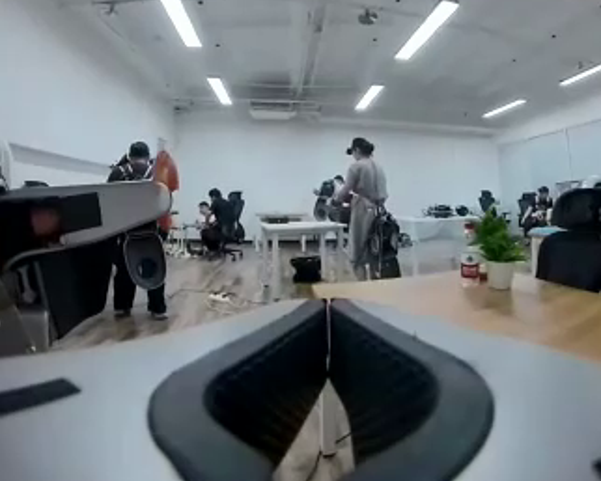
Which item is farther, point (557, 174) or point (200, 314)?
point (557, 174)

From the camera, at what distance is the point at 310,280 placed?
3788 mm

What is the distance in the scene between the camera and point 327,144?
5.742 m

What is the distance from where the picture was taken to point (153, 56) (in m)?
3.838

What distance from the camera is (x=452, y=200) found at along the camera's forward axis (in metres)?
5.765

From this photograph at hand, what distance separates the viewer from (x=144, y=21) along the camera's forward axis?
284.2 centimetres

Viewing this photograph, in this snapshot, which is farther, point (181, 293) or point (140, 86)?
point (140, 86)

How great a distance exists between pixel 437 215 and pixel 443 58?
3.016m

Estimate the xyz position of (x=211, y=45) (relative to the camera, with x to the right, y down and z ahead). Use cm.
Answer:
(-147.4, -293.2, 363.3)

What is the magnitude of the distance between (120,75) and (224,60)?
176.5 centimetres

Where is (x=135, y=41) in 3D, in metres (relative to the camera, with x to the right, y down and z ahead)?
(-2.605, -2.794, 3.272)

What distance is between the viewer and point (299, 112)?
18.069ft

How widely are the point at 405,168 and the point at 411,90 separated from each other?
1828 mm

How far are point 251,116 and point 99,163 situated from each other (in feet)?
10.649

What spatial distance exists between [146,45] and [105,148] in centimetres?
172.2

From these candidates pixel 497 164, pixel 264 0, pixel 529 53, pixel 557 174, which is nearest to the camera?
pixel 264 0

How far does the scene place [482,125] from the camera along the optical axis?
17.933 ft

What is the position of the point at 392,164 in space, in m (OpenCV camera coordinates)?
(1.984, -1.569, 5.694)

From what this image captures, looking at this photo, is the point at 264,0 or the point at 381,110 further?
the point at 381,110

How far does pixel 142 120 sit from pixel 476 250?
5.511 meters

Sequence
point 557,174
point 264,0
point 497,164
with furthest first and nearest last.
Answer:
point 497,164, point 557,174, point 264,0

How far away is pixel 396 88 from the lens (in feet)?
17.670

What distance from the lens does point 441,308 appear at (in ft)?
2.688
